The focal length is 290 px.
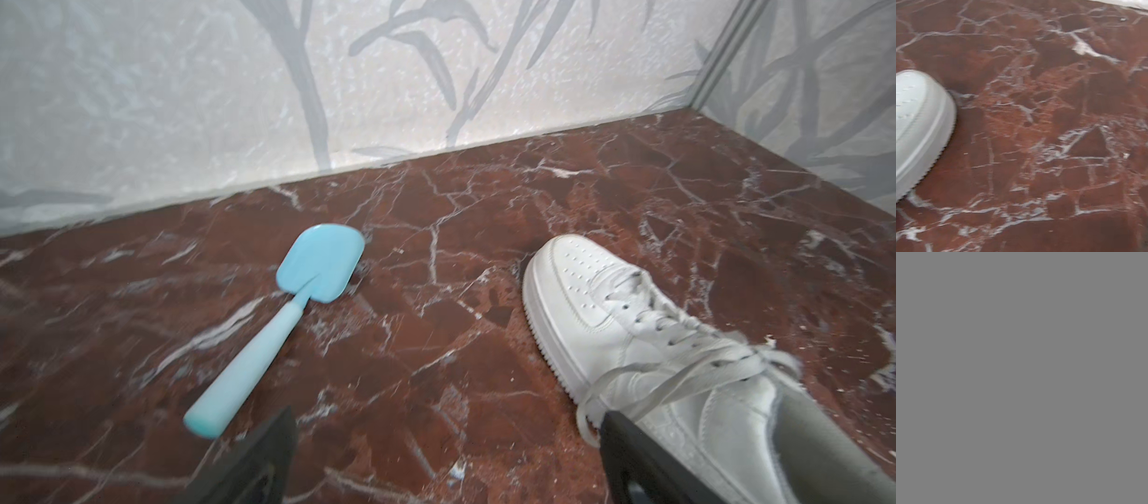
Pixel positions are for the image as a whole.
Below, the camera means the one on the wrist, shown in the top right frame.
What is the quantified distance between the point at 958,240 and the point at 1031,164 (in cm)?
9.4

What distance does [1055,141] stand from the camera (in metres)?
0.309

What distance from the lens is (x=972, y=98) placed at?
371 millimetres

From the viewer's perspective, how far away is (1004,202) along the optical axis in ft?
0.918

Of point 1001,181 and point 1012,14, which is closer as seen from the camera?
point 1001,181

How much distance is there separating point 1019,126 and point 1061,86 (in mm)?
71

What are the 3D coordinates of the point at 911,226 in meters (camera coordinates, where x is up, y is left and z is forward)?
(-0.089, 0.098, 0.288)

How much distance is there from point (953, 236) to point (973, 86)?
177 mm

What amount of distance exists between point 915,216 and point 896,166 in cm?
4.6

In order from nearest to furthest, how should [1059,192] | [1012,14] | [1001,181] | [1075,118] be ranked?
[1059,192], [1001,181], [1075,118], [1012,14]

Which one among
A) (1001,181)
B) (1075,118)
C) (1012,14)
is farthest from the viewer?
(1012,14)

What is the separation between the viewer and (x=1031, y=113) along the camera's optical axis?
33.9 centimetres

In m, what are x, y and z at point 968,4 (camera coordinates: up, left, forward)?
(0.168, 0.072, 0.492)

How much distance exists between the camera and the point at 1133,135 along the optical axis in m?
0.291

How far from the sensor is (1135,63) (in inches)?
13.89

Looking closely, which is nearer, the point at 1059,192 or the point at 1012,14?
the point at 1059,192

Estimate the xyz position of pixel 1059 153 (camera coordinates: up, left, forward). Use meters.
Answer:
(-0.028, -0.040, 0.298)

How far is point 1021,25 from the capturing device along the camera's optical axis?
0.441m

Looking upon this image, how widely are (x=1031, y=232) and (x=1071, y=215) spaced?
39 mm

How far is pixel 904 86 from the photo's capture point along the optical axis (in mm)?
320

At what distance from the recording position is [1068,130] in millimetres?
313

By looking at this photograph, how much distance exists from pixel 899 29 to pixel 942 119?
0.215 m
